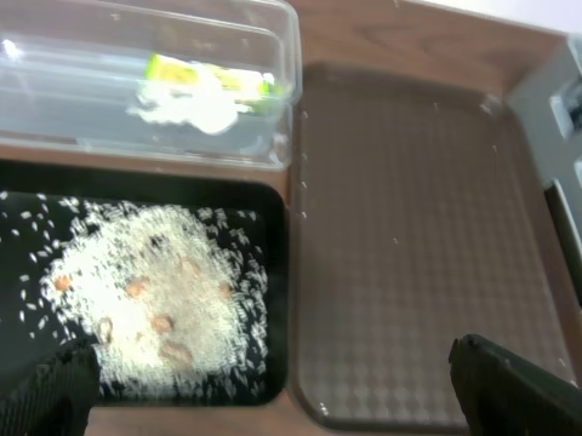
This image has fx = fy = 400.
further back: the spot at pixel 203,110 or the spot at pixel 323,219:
spot at pixel 323,219
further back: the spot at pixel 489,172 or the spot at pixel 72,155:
spot at pixel 489,172
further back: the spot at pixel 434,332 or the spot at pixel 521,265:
spot at pixel 521,265
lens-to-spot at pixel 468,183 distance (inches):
18
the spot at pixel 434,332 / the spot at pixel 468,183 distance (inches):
7
